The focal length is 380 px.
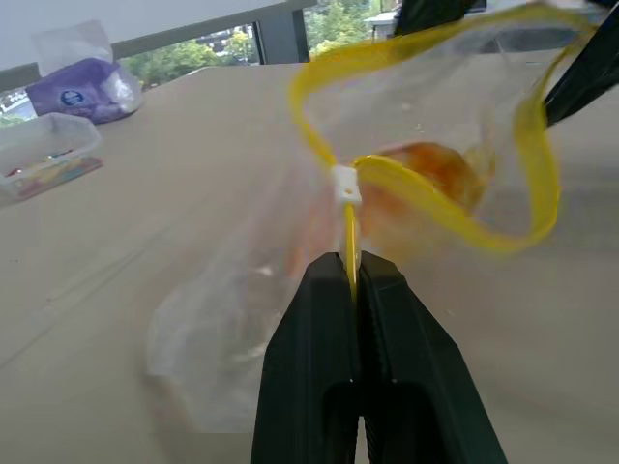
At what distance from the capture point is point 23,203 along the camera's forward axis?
344 millimetres

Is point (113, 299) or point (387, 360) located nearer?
point (387, 360)

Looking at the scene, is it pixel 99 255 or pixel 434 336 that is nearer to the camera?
pixel 434 336

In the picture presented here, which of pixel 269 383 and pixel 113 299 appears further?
pixel 113 299

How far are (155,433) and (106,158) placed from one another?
355 millimetres

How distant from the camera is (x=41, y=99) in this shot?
0.441 metres

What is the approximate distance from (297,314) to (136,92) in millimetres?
539

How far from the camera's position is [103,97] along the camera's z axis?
478mm

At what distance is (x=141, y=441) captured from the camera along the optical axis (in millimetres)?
141

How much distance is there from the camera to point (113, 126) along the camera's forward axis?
528mm

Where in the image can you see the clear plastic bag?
[291, 280]

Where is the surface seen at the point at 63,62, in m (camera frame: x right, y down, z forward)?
(-0.309, -0.214, 0.474)

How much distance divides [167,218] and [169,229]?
0.054 ft

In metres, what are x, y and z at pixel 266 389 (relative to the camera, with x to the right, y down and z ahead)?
(-0.007, 0.025, 0.060)

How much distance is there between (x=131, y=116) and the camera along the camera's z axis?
559mm

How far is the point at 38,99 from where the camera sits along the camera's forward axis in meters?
0.439

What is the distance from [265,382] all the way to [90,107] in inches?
20.46

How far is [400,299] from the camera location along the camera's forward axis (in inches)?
2.79
